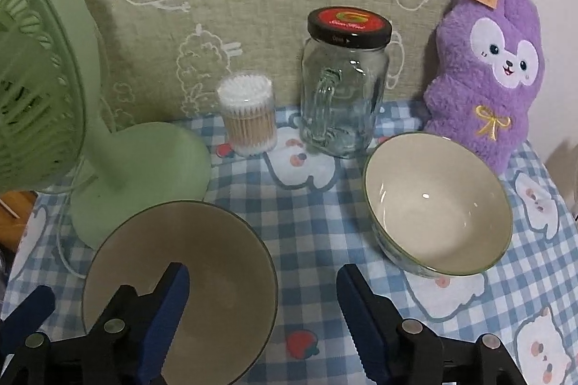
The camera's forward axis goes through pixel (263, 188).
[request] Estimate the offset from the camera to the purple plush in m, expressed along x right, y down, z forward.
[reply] (0.220, -0.111, 0.198)
